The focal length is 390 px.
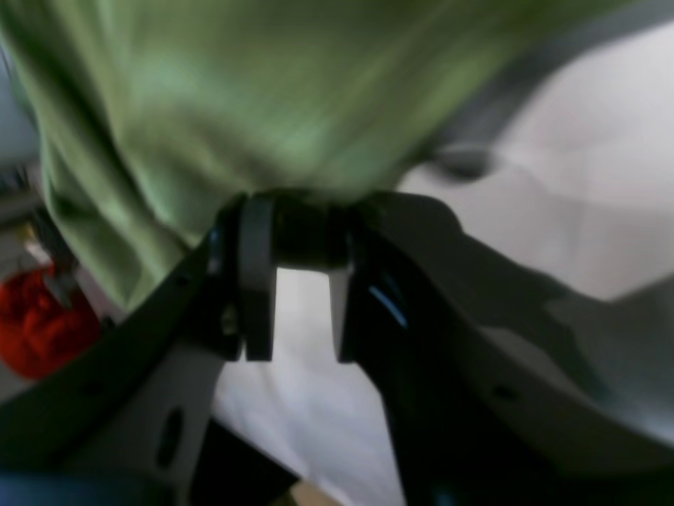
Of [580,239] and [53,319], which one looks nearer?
[580,239]

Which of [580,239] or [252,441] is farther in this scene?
[252,441]

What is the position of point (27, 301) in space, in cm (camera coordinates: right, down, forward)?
(-113.8, 17.7, 129.6)

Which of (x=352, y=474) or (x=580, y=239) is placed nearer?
(x=580, y=239)

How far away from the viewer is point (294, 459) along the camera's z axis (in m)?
0.261

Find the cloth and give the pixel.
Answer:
(268,92)

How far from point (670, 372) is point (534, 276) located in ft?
0.096

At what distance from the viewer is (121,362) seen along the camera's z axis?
58 mm

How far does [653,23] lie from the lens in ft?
0.199

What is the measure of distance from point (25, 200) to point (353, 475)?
0.900 meters

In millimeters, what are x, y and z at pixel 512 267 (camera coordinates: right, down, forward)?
(37, 3, 86)

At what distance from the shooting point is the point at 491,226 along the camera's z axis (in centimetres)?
8.9

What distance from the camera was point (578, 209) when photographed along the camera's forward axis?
77 millimetres

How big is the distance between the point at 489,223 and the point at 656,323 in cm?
3.4

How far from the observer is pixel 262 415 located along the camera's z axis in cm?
27.2

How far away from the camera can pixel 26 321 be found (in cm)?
128.1

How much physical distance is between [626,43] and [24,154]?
59.1 cm

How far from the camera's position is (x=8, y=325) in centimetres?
125.4
